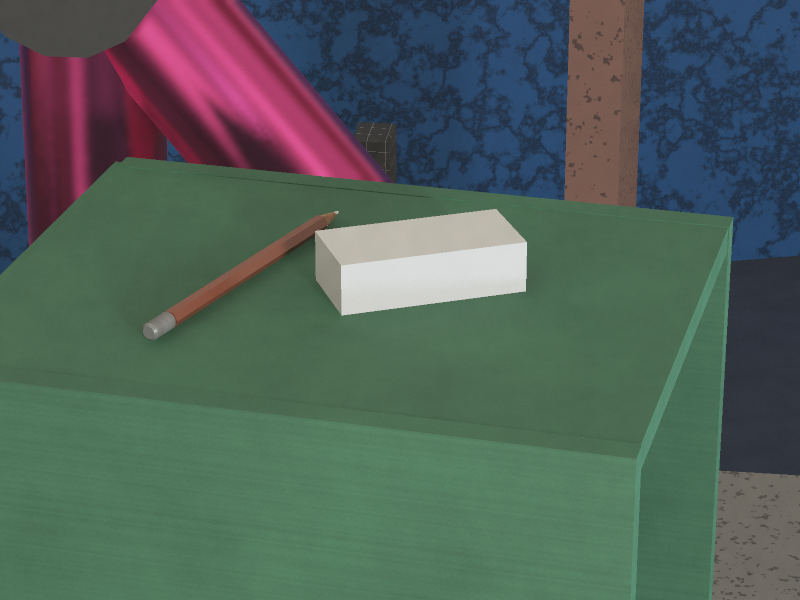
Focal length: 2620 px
Input: Let me know the length of the block. Use cm. Roughly is fine.
Output: 9
Input: Straight-line distance, the block seen at (x=420, y=261) to the pencil seen at (x=235, y=277) in cm? Roughly is fine.
Output: 8
